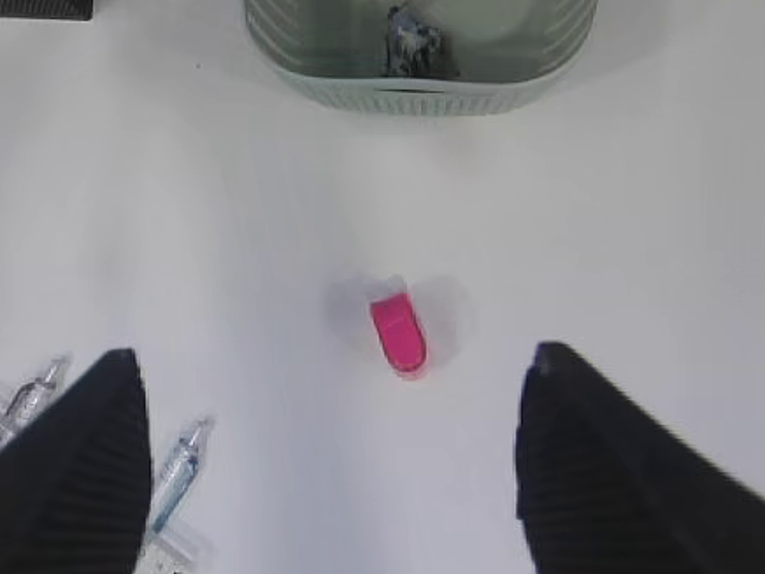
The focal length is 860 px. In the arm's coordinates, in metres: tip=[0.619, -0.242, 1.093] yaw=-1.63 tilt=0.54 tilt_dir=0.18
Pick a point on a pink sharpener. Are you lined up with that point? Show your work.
Pink sharpener: pixel (395, 320)
Where the gripper would land: (401, 299)
Gap right in the picture ~ -0.002 m
Gap up in the picture ~ -0.009 m
Picture right, in the arm's axes = (cos(yaw), sin(yaw)) = (cos(-1.63), sin(-1.63)) = (-0.059, -0.998)
Picture up, in the arm's axes = (-sin(yaw), cos(yaw)) = (0.998, -0.059)
Move = gap right * picture right + gap up * picture up = -0.002 * (-0.059, -0.998) + (-0.009) * (0.998, -0.059) = (-0.009, 0.003) m
New position = tip + move = (0.619, -0.242) + (-0.009, 0.003) = (0.610, -0.239) m
Length of the move = sqrt((-0.009)**2 + 0.003**2) = 0.009 m
Lined up (within 0.02 m)? 0.009 < 0.02, so yes
